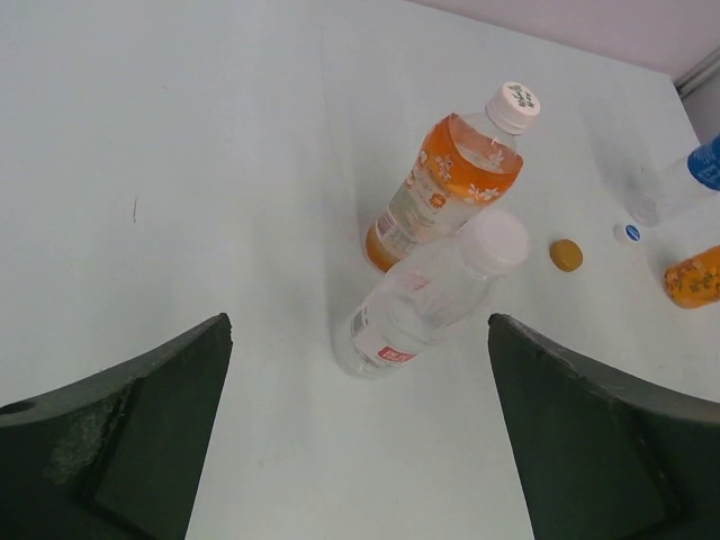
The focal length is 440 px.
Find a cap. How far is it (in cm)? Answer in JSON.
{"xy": [513, 107], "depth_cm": 26.6}
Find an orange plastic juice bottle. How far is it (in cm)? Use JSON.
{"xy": [468, 162], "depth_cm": 29.7}
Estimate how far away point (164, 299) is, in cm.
36.6
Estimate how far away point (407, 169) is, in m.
0.509
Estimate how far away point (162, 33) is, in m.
0.470
